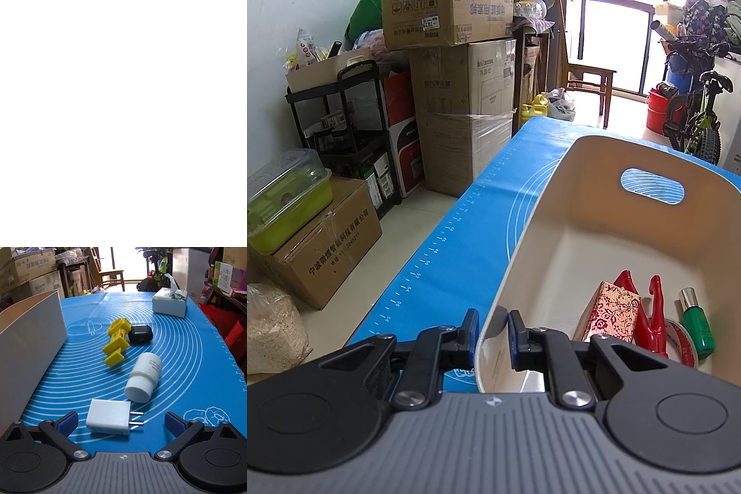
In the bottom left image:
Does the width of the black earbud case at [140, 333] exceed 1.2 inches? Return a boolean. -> True
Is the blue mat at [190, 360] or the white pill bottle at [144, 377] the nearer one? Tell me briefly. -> Going with the white pill bottle.
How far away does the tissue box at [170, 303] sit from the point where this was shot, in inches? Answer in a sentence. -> The camera is 12.3 inches from the tissue box at [170, 303].
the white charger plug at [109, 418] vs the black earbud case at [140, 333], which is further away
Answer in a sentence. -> I think the black earbud case.
